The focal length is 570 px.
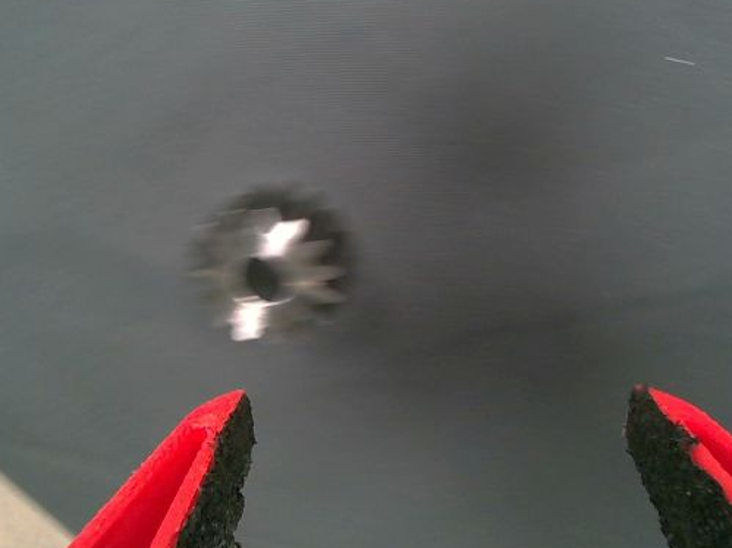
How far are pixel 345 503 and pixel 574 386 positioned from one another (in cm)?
10.1

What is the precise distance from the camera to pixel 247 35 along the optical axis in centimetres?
14.8

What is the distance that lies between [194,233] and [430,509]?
0.445 ft

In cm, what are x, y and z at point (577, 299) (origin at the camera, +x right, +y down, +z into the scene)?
(6.3, 0.8, 16.7)

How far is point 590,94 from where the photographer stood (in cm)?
14.1

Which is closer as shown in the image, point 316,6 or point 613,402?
point 316,6

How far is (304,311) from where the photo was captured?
167mm

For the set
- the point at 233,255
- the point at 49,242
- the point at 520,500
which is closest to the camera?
the point at 233,255

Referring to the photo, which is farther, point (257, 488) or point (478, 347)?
point (257, 488)

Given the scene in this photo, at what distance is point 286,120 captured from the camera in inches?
6.19

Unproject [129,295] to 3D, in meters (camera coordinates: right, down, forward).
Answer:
(-0.078, 0.007, 0.190)

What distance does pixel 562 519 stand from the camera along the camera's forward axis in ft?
0.693

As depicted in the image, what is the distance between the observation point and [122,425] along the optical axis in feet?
0.713

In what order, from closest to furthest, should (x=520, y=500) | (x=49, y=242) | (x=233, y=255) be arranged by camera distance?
(x=233, y=255)
(x=49, y=242)
(x=520, y=500)

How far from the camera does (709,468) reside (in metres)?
0.072

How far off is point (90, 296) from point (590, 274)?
160mm

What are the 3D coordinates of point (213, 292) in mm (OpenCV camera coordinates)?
(-48, 6, 180)

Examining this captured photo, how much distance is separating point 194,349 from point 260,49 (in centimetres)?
10.3

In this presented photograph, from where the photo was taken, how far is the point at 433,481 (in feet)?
0.690

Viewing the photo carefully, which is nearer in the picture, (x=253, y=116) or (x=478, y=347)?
(x=253, y=116)

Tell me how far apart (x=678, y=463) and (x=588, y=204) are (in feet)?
0.295

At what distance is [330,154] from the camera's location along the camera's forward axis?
0.159m

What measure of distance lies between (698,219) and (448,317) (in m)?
0.076
